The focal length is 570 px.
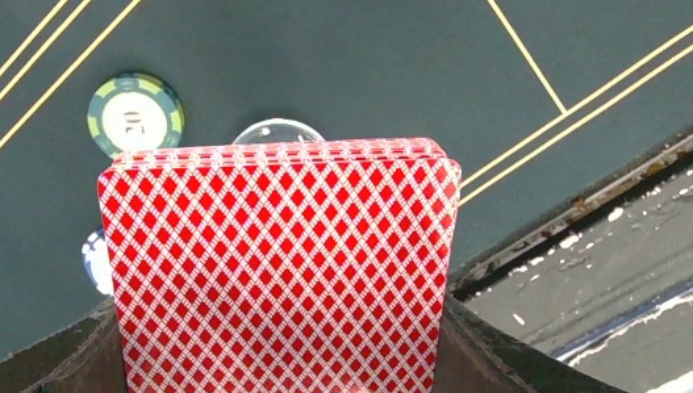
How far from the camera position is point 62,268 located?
0.275m

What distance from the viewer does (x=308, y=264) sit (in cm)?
10.3

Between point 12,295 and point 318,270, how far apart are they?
0.249 meters

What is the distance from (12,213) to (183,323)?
0.673ft

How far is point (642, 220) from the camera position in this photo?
28.4 cm

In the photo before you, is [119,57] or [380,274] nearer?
[380,274]

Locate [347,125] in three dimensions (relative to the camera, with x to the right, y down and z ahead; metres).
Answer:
(0.000, -0.031, 0.250)

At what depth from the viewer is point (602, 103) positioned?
0.253 meters

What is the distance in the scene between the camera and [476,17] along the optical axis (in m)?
0.233

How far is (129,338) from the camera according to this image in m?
0.102

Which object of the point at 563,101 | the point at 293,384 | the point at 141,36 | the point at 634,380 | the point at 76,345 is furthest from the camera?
the point at 634,380

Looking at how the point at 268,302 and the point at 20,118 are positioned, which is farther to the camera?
the point at 20,118

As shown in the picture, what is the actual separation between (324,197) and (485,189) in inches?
7.13

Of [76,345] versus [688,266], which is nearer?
[76,345]

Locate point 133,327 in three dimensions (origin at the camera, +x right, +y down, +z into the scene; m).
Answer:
(-0.040, 0.025, 0.102)

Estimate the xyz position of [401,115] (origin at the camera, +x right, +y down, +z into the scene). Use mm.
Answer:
(23, -35, 250)

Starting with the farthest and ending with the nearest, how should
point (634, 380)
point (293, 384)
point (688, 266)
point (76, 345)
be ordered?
point (634, 380), point (688, 266), point (293, 384), point (76, 345)

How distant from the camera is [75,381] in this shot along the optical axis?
76mm

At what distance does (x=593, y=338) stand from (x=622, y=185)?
0.288 feet

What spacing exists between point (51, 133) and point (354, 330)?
0.645ft

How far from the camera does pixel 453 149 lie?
258 mm

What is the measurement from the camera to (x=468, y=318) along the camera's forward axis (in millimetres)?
115

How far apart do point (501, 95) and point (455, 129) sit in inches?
0.91
